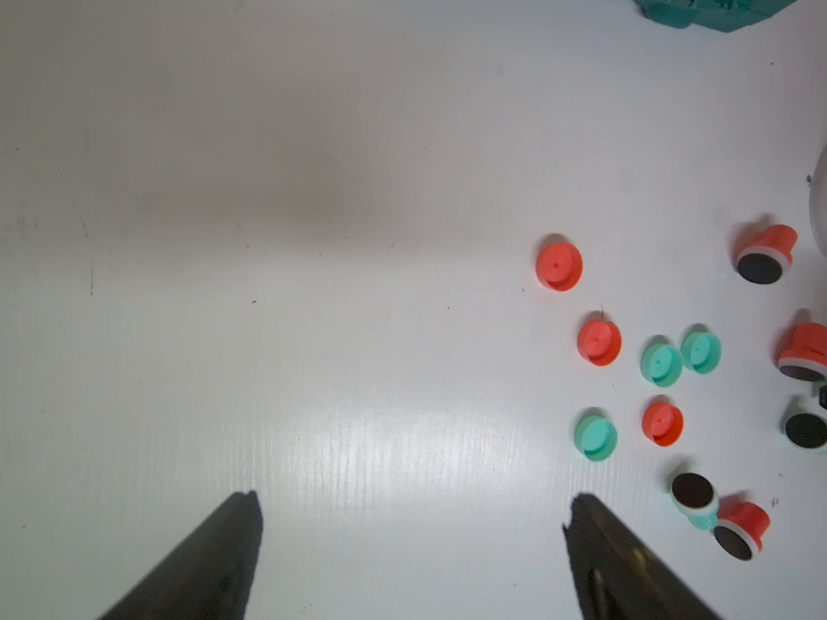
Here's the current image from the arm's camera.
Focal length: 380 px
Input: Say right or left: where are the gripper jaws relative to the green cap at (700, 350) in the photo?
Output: Left
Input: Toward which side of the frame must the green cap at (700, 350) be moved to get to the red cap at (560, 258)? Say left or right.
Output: Left
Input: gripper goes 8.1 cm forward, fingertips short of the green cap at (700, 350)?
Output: Yes
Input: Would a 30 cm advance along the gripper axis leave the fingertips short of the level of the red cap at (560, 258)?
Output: No
